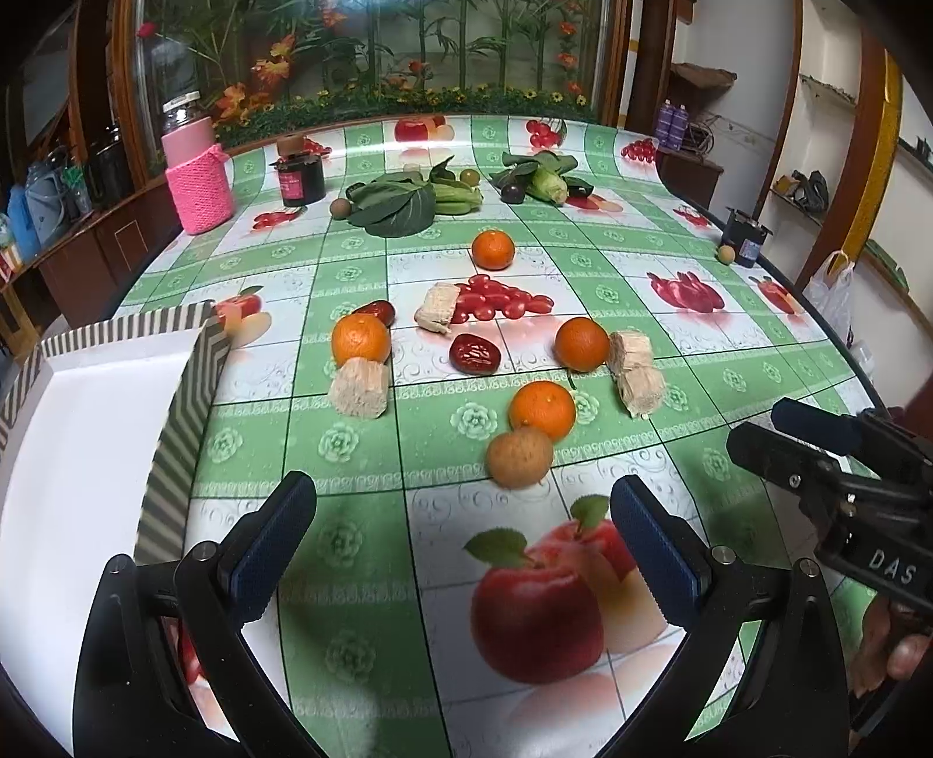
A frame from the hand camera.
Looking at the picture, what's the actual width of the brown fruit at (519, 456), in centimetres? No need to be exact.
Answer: Maybe 3 centimetres.
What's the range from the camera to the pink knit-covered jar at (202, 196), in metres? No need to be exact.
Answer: 0.30 metres or so.
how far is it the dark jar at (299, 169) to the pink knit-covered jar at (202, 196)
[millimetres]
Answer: Best guess: 128 millimetres.
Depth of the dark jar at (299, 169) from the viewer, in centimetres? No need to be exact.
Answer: That's 34 centimetres.
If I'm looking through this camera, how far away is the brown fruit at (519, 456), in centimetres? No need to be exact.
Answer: Maybe 14 centimetres.
